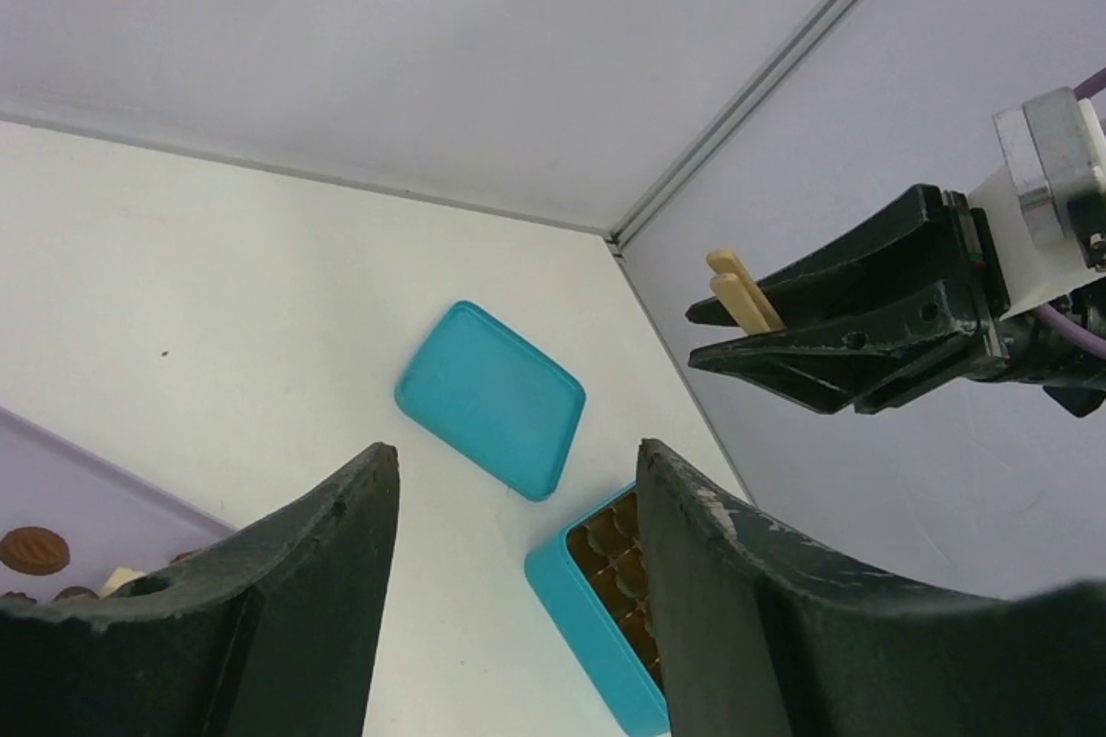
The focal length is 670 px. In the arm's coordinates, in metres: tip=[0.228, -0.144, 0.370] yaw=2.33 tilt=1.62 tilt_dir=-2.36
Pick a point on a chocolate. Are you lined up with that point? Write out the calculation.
Chocolate: pixel (33, 551)
Spot straight below the gripper: below the image
Offset right in the image ≈ -0.119 m
Offset up in the image ≈ 0.097 m
Image right, in the arm's axes = (cos(yaw), sin(yaw)) = (cos(2.33), sin(2.33)) = (-0.688, 0.725)
Image up, in the arm's axes = (-sin(yaw), cos(yaw)) = (-0.725, -0.688)
Move = offset right · image right + offset up · image up = -0.119 · (-0.688, 0.725) + 0.097 · (-0.725, -0.688) = (0.012, -0.153) m
Target = tip + move = (0.228, -0.144) + (0.012, -0.153) = (0.240, -0.297) m
Distance to move = √(0.012² + (-0.153)²) = 0.153 m
Lined up (within 0.02 m)? 0.153 ≥ 0.02, so no
